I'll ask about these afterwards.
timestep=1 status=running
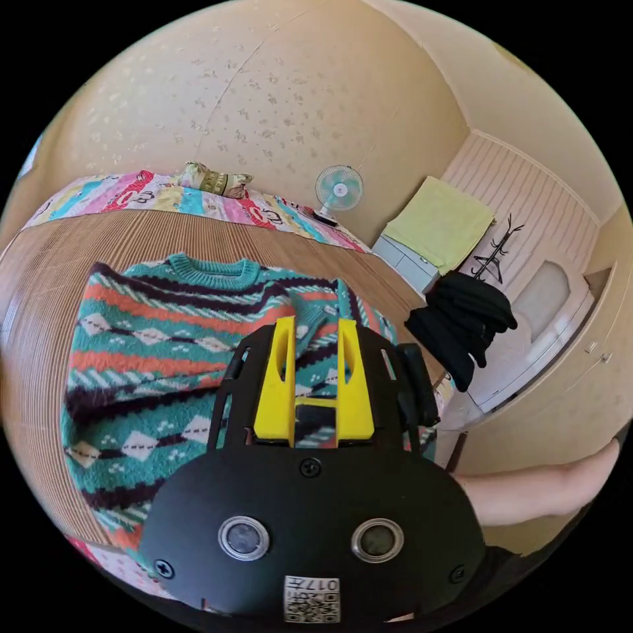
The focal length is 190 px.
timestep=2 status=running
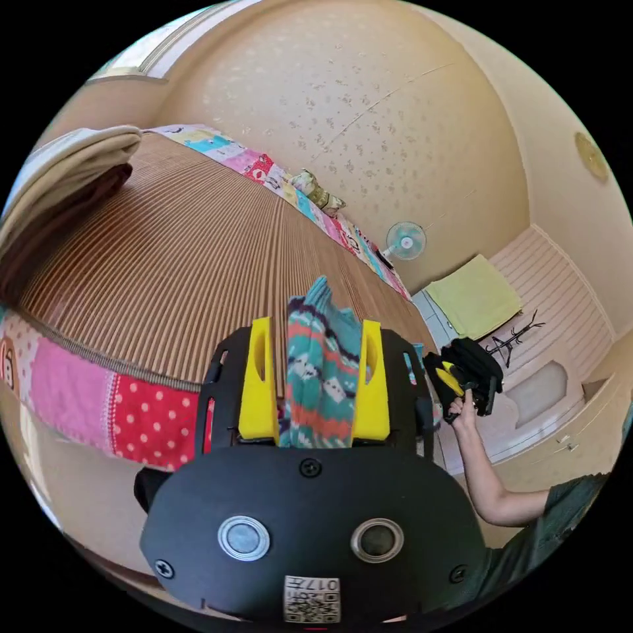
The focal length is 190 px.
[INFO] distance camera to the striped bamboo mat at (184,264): 336 mm
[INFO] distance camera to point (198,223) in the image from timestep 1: 706 mm
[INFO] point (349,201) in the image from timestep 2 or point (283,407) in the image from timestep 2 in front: point (283,407) in the image from timestep 2
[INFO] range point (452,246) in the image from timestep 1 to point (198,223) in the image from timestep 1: 2990 mm
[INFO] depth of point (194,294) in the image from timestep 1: 397 mm
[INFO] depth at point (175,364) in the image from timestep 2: 231 mm
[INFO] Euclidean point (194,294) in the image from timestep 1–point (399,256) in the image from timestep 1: 2901 mm
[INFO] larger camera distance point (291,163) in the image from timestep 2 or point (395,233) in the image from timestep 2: point (395,233) in the image from timestep 2
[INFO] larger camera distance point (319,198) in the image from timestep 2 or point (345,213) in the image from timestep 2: point (345,213) in the image from timestep 2
